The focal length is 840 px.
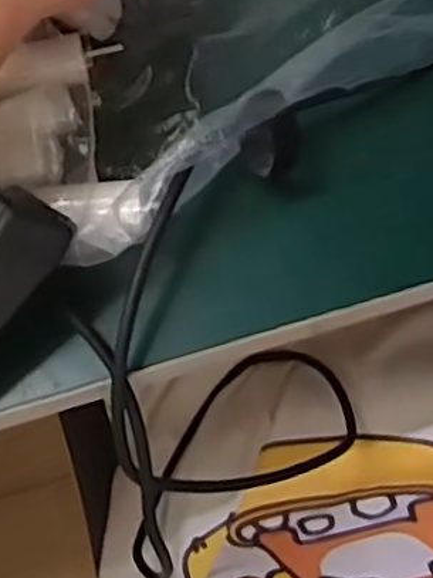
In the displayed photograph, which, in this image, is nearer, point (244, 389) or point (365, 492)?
point (365, 492)

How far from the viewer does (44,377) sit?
0.32m

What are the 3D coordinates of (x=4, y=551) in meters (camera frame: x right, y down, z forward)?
(-0.259, 0.321, 1.049)

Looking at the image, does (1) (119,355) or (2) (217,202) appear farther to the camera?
(2) (217,202)

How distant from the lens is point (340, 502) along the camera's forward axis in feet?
1.39

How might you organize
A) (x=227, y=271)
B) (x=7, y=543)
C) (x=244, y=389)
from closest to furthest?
1. (x=227, y=271)
2. (x=244, y=389)
3. (x=7, y=543)

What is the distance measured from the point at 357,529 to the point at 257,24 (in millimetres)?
237

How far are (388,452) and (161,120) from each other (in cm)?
21.3

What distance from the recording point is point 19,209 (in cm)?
28.4

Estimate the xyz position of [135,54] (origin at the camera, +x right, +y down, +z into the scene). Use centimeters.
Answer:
(-3.4, -9.7, 34.7)

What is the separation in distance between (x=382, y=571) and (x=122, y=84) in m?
0.24

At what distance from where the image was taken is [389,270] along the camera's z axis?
0.36 metres

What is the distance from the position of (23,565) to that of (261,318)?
0.81 metres

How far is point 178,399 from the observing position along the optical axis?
525mm

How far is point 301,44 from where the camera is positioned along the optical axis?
35.1cm

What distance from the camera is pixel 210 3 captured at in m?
0.35

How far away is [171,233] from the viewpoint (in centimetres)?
33.7

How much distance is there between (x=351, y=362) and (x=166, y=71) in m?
0.20

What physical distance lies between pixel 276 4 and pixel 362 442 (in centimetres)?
22.7

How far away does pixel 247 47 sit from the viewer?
34.4 centimetres

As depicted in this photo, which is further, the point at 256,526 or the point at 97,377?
the point at 256,526

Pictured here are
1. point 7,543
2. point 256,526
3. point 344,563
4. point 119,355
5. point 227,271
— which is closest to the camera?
point 119,355

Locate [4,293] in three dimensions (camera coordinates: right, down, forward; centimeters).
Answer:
(-7.3, 0.1, 29.1)
